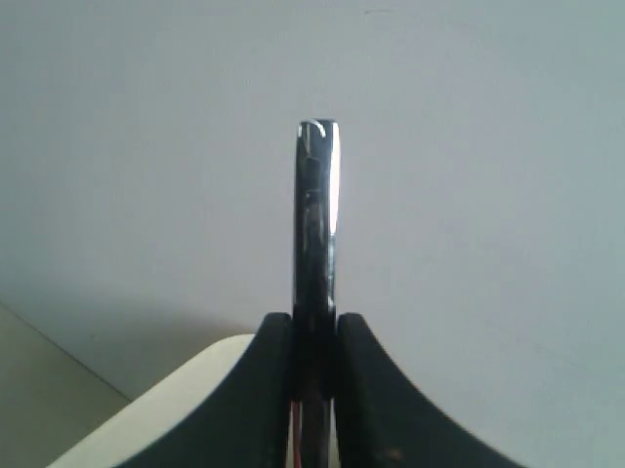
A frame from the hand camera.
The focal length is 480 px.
1. Is it point (63, 441) or the silver table knife located at (314, 215) that's farther from the camera?
Point (63, 441)
2. Depth reading at point (96, 372)? Give it in cm.
About 43.5 centimetres
3. How far from the camera would you say point (456, 266) is? Give it in cm.
About 27.4 centimetres
